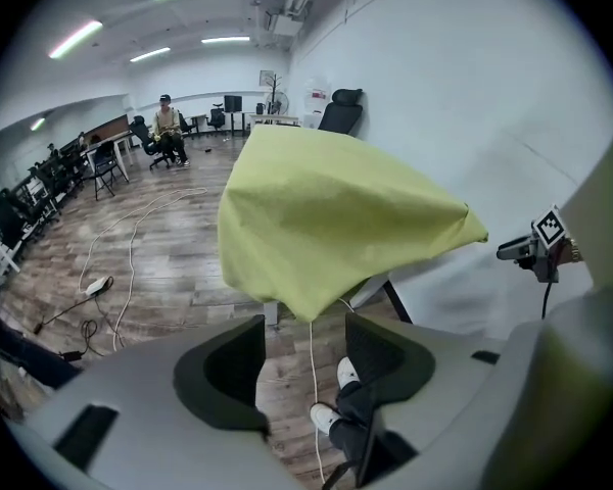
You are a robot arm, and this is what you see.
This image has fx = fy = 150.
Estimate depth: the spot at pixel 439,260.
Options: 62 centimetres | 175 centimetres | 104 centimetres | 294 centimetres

62 centimetres

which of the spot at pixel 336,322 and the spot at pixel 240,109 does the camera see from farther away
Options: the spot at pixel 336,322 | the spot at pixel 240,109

the spot at pixel 240,109

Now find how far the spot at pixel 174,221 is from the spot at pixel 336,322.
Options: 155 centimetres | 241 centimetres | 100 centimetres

155 centimetres

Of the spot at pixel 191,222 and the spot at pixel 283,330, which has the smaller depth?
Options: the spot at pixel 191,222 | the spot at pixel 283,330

the spot at pixel 283,330

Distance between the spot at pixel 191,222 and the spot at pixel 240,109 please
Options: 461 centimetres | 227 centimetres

461 centimetres

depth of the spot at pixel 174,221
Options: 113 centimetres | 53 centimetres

113 centimetres

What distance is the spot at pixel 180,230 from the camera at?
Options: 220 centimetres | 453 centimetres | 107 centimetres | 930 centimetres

107 centimetres

